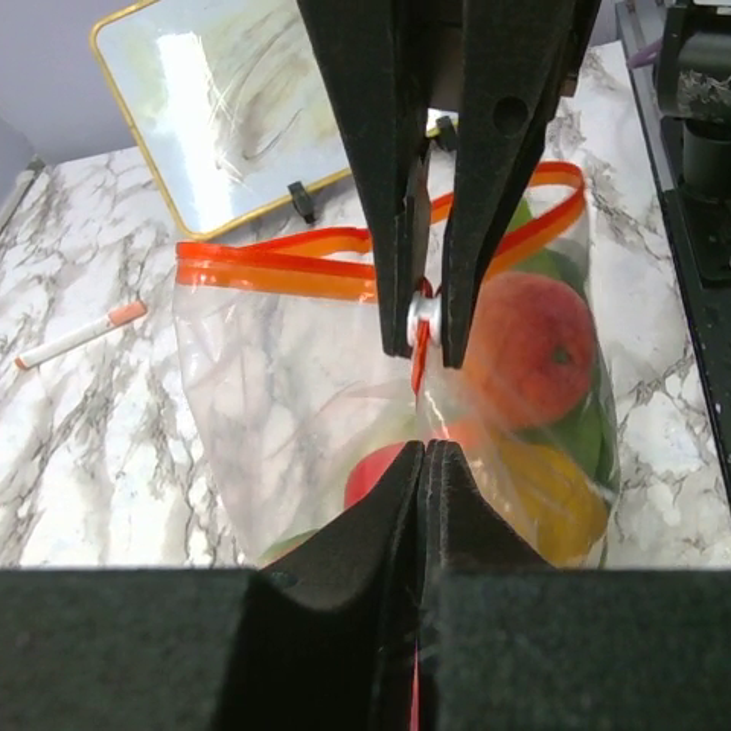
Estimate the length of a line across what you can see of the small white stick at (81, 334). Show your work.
Real size ≈ 12.5 cm
Endpoints: (16, 366), (144, 305)
Apparent size = √((144 − 16)² + (366 − 305)²) = 142 px
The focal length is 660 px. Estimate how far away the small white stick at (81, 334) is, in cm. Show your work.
Depth = focal length × real size ÷ apparent size = 660 × 12.5 ÷ 142 = 58.1 cm
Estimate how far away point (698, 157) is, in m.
0.47
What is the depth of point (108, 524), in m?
0.46
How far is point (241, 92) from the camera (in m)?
0.59
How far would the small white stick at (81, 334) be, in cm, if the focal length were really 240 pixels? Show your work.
Depth = focal length × real size ÷ apparent size = 240 × 12.5 ÷ 142 = 21.1 cm
